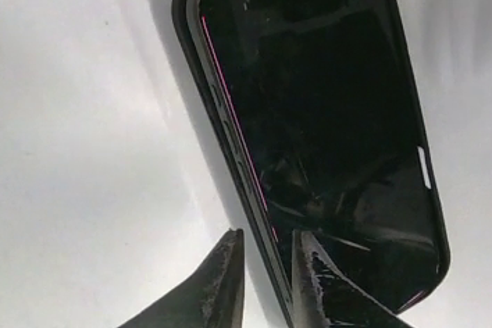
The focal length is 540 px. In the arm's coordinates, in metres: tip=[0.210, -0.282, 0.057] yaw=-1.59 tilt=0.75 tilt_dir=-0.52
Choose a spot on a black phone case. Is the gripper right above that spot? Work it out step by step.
Black phone case: at (178, 7)
Spot straight below the gripper: (214, 191)
Offset right in the image ≈ -0.010 m
Offset up in the image ≈ 0.062 m
Image right, in the arm's axes = (cos(yaw), sin(yaw)) = (cos(-1.59), sin(-1.59)) = (-0.019, -1.000)
Image up, in the arm's axes = (-sin(yaw), cos(yaw)) = (1.000, -0.019)
Move = offset right · image right + offset up · image up = -0.010 · (-0.019, -1.000) + 0.062 · (1.000, -0.019) = (0.062, 0.009) m
New position = tip + move = (0.210, -0.282) + (0.062, 0.009) = (0.272, -0.273) m
Length of the move = √(0.062² + 0.009²) = 0.063 m
Lined up (within 0.02 m)? 0.063 ≥ 0.02, so no
